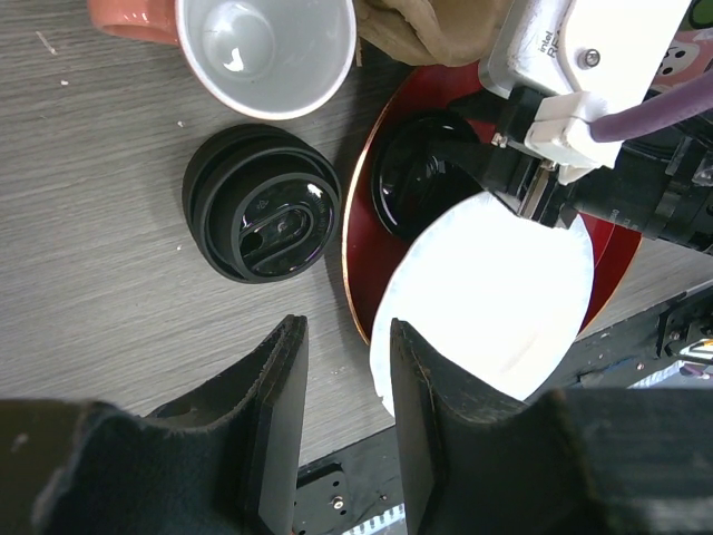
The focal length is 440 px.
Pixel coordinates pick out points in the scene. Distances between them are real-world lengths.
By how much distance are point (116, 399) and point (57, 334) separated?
0.192ft

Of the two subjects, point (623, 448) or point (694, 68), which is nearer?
point (623, 448)

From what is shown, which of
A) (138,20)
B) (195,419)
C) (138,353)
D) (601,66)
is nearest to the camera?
(195,419)

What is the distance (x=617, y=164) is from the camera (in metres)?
0.185

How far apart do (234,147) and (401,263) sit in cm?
12.1

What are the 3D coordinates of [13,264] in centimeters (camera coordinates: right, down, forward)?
(-18.7, -0.3, 23.6)

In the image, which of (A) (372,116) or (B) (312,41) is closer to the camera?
(B) (312,41)

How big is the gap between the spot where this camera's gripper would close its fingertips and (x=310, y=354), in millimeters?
194

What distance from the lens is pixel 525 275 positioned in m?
0.364

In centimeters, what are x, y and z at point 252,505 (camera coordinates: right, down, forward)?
(-1.7, 3.7, 6.8)

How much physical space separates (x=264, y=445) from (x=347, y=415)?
31.1 centimetres

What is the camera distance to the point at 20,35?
0.669ft

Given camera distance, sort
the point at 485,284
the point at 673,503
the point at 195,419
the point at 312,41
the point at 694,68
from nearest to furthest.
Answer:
the point at 673,503, the point at 195,419, the point at 312,41, the point at 694,68, the point at 485,284

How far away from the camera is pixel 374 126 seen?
0.854 ft

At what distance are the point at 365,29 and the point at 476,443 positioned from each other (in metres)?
0.210

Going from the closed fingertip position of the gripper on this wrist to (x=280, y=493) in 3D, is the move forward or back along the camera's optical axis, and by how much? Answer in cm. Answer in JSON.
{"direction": "back", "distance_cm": 5.8}

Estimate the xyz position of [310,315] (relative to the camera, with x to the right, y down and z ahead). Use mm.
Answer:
(-35, 34, 322)

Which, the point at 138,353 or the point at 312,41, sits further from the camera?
the point at 138,353

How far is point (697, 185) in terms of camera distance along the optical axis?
174mm

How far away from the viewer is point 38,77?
21.2 cm

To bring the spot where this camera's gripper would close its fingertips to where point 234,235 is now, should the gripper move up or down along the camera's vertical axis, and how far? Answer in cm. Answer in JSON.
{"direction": "up", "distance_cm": 3.5}

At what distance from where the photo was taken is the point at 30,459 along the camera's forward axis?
0.031 meters

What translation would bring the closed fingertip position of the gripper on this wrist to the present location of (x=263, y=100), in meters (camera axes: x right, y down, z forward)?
(-0.036, -0.088, 0.032)

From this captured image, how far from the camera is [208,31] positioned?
227 millimetres

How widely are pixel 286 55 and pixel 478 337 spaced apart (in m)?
0.260

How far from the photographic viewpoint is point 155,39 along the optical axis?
0.176 metres

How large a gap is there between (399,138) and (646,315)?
15.92 inches
